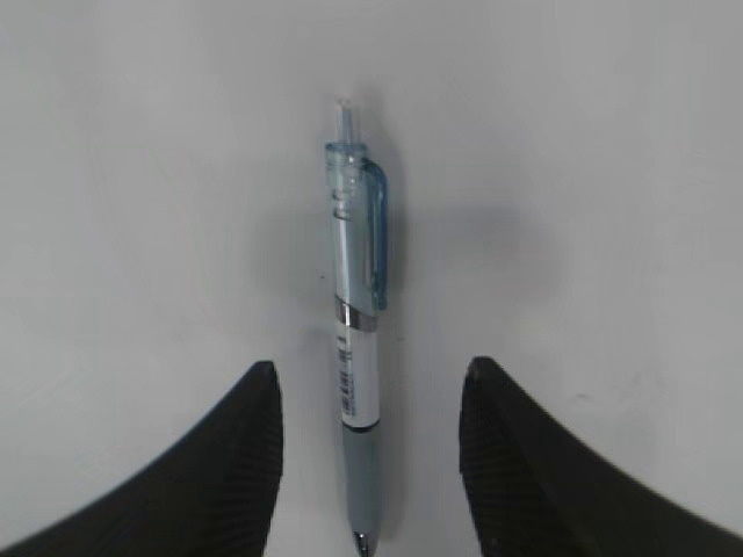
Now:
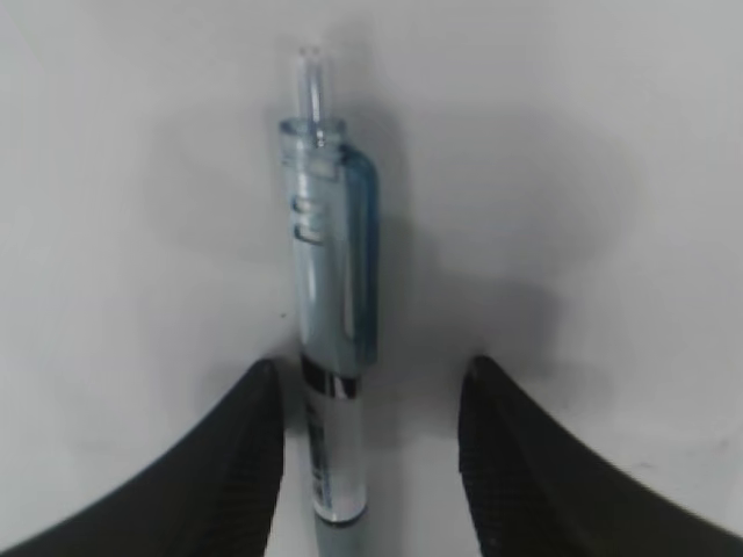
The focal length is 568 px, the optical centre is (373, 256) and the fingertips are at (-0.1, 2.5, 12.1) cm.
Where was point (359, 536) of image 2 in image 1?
[374, 439]
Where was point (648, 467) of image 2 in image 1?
[585, 397]
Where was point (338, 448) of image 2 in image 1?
[360, 369]
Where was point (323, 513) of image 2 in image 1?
[348, 421]
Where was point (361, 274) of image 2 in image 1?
[376, 243]
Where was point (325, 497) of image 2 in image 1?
[350, 407]
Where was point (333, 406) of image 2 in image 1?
[357, 336]
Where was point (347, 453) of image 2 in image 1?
[367, 373]
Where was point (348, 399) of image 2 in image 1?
[368, 332]
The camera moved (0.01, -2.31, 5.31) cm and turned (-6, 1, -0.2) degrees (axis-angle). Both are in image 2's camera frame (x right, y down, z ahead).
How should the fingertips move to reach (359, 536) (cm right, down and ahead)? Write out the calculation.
Match in image 1: (374, 439)
Lens distortion: small
With the camera's turn undone = (374, 439) rotated by (6, -1, 0.2) degrees = (364, 375)
Disparity in y = 375 − 536 = -161 px
Pixels from centre = 375 − 256 = 119 px
Depth = (focal length × move down − pixels from centre × move ahead) ÷ disparity = (568 × (-2.31) − 119 × 5.31) ÷ (-161) = (-1312.08 − 631.89) ÷ (-161) = -1943.97 ÷ (-161) = 12.1 cm
Right of the camera = (x − centre x) × depth ÷ focal length = (359 − 373) × 12.1 ÷ 568 = -0.3 cm
Down from the camera = (y − centre y) × depth ÷ focal length = (536 − 256) × 12.1 ÷ 568 = 6.0 cm
Offset = (right, down, depth) − fingertips = (-0.3, 6.0, 12.1) − (-0.1, 2.5, 12.1) = (-0.2, 3.5, 0.0) cm
Between the fingers? no
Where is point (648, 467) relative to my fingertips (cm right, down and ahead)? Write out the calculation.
Match in image 1: (585, 397)
Lens distortion: small
With the camera's turn undone = (585, 397) rotated by (6, -1, 0.2) degrees = (569, 335)
Disparity in y = 335 − 467 = -132 px
Pixels from centre = 335 − 256 = 79 px
Depth = (focal length × move down − pixels from centre × move ahead) ÷ disparity = (568 × (-2.31) − 79 × 5.31) ÷ (-132) = (-1312.08 − 419.49) ÷ (-132) = -1731.57 ÷ (-132) = 13.1 cm
Right of the camera = (x − centre x) × depth ÷ focal length = (648 − 373) × 13.1 ÷ 568 = 6.3 cm
Down from the camera = (y − centre y) × depth ÷ focal length = (467 − 256) × 13.1 ÷ 568 = 4.9 cm
Offset = (right, down, depth) − fingertips = (6.3, 4.9, 13.1) − (-0.1, 2.5, 12.1) = (6.4, 2.4, 1.0) cm
Between the fingers? no
